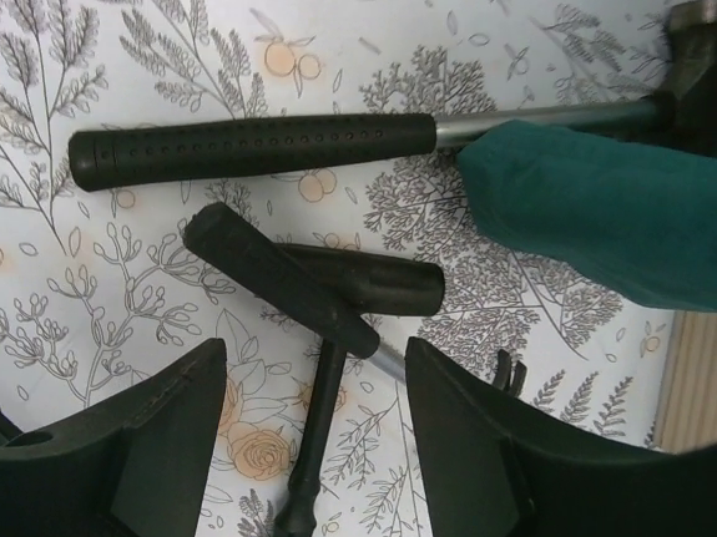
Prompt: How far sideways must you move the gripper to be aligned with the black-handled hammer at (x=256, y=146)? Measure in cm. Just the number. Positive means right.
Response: -2.0

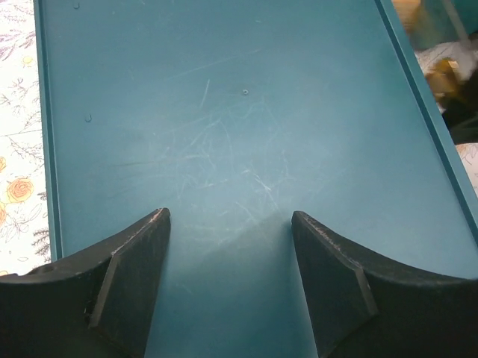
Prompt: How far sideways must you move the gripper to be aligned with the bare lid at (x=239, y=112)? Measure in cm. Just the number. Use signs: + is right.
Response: 0.5

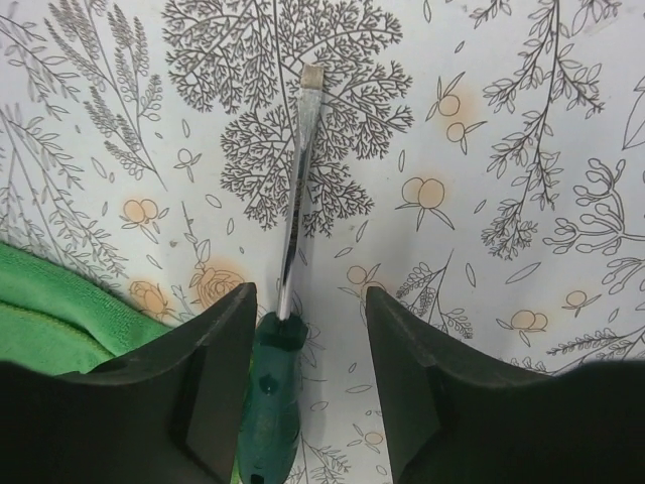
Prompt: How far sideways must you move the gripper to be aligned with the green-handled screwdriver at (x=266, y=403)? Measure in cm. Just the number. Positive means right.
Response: -1.9

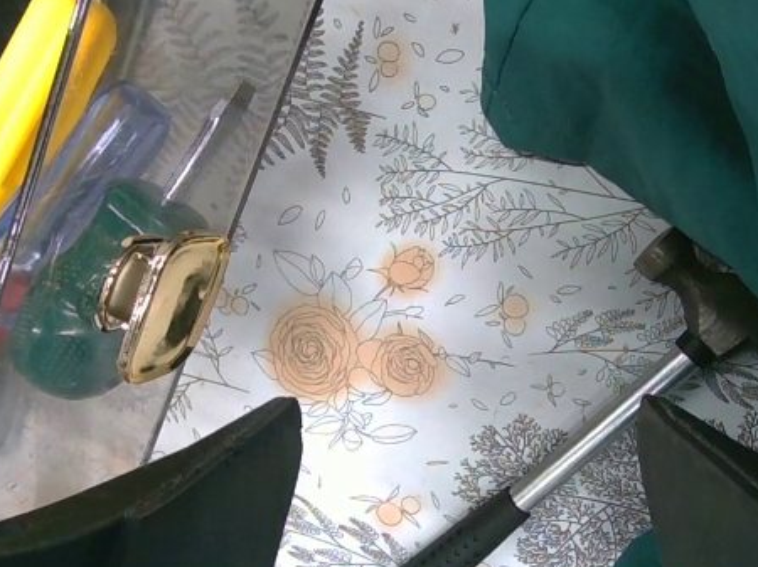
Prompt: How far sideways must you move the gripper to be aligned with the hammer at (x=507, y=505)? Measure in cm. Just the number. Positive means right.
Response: 1.4

